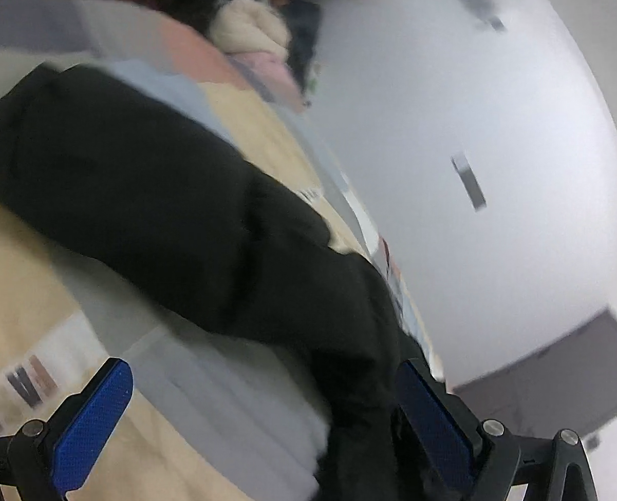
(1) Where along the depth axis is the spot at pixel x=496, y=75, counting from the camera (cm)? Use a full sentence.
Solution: The spot at pixel x=496, y=75 has a depth from the camera of 147 centimeters.
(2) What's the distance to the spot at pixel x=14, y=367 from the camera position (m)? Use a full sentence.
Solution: The distance from the camera to the spot at pixel x=14, y=367 is 0.08 meters.
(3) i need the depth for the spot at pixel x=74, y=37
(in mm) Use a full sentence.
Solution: The spot at pixel x=74, y=37 has a depth from the camera of 179 millimeters.
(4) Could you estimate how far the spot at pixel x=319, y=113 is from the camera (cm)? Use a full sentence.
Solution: From the lens, the spot at pixel x=319, y=113 is about 180 centimeters away.
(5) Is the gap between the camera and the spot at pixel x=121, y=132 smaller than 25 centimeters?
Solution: yes
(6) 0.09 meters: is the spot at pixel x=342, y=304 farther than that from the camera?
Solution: yes
